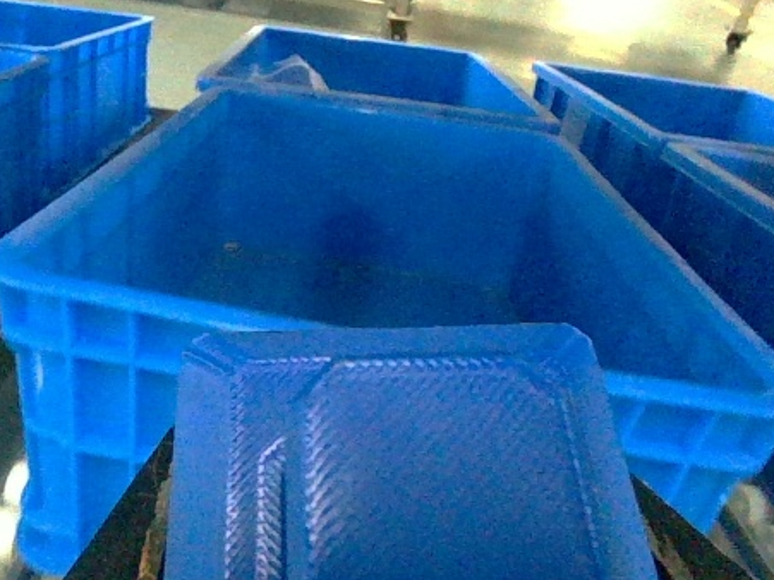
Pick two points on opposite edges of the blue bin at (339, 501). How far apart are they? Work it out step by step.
Real span ≈ 4.4 cm
Endpoints: (170, 501), (634, 501)
Span in pixels = 634 − 170 = 464 px
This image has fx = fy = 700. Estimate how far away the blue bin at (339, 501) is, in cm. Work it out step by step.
Distance from the camera = focal length × real span ÷ span in pixels = 700 × 4.4 ÷ 464 = 6.6 cm
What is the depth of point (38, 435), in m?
0.300
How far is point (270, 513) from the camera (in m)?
0.062
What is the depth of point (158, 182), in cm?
45.6
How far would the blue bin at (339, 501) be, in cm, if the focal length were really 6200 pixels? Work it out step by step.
Distance from the camera = focal length × real span ÷ span in pixels = 6200 × 4.4 ÷ 464 = 58.8 cm
